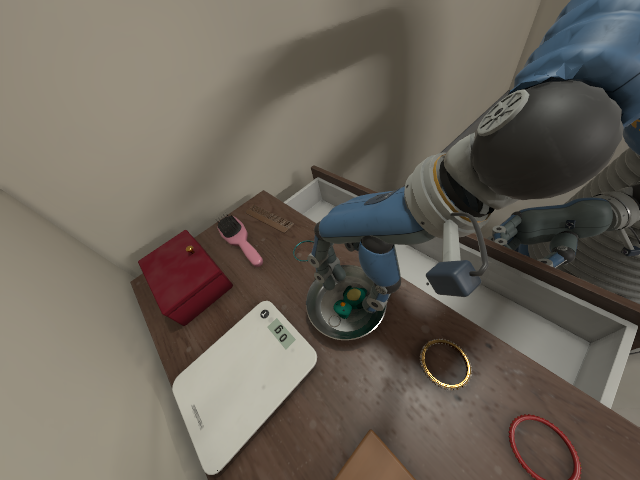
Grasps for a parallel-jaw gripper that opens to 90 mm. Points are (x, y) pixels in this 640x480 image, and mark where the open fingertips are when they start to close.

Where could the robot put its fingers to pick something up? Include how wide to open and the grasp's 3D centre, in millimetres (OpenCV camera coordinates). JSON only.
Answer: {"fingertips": [[419, 341], [473, 389]], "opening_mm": 90, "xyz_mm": [196, 195, 372]}

